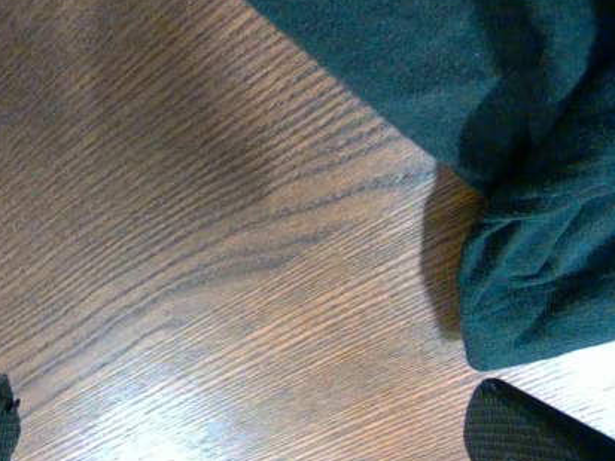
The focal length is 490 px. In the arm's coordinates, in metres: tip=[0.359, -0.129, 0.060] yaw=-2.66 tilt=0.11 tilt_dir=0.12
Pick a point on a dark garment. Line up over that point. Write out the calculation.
Dark garment: pixel (535, 61)
Going straight down, the gripper lands at: (264, 251)
Offset right in the image ≈ 0.064 m
Offset up in the image ≈ 0.061 m
Image right, in the arm's axes = (cos(yaw), sin(yaw)) = (cos(-2.66), sin(-2.66)) = (-0.886, -0.463)
Image up, in the arm's axes = (-sin(yaw), cos(yaw)) = (0.463, -0.886)
Move = offset right × image right + offset up × image up = 0.064 × (-0.886, -0.463) + 0.061 × (0.463, -0.886) = (-0.028, -0.084) m
Goal = tip + move = (0.359, -0.129) + (-0.028, -0.084) = (0.331, -0.213) m
Length of the move = √((-0.028)² + (-0.084)²) = 0.089 m
Lined up to begin with (within 0.02 m)? 0.089 ≥ 0.02, so no
